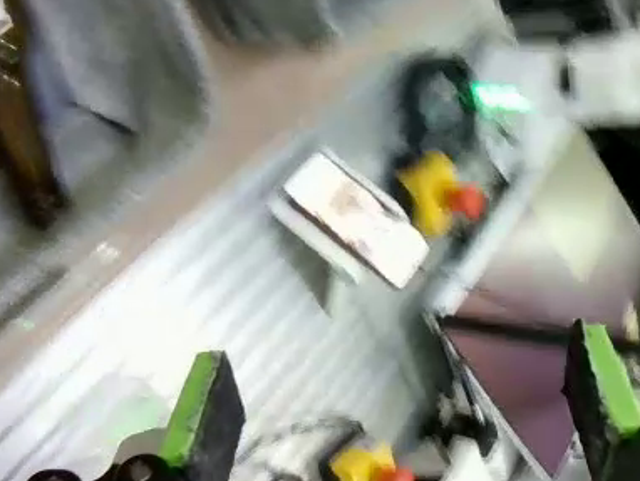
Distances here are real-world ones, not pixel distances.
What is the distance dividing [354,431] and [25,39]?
24.73 inches

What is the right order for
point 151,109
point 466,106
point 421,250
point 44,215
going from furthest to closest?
1. point 466,106
2. point 421,250
3. point 151,109
4. point 44,215

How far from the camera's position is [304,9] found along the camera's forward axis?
328mm

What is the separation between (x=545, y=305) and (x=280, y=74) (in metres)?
0.667

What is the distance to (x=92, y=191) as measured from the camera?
303 millimetres

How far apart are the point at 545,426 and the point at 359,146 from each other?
1.741ft

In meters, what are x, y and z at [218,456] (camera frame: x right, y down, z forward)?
(-0.022, 0.045, 0.122)

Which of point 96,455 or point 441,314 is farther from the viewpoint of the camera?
point 441,314

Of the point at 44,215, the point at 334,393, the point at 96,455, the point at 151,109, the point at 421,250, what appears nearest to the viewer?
the point at 44,215

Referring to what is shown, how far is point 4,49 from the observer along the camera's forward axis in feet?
0.774

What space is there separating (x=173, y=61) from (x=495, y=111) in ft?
2.207

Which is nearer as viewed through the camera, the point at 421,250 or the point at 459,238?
the point at 421,250

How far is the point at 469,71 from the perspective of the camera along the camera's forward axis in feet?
2.805

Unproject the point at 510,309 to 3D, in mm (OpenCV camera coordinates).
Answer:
(280, 105, 870)

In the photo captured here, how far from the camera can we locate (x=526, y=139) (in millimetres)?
904

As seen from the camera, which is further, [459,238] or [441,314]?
[459,238]

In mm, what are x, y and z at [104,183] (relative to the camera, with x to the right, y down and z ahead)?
(-115, -29, 310)

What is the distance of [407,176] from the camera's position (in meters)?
0.752

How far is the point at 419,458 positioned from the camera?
2.699 feet

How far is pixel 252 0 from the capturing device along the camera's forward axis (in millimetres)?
343

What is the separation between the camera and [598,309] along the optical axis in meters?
1.030

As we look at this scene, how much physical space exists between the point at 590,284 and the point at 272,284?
66.7cm

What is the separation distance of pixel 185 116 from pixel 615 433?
10.29 inches
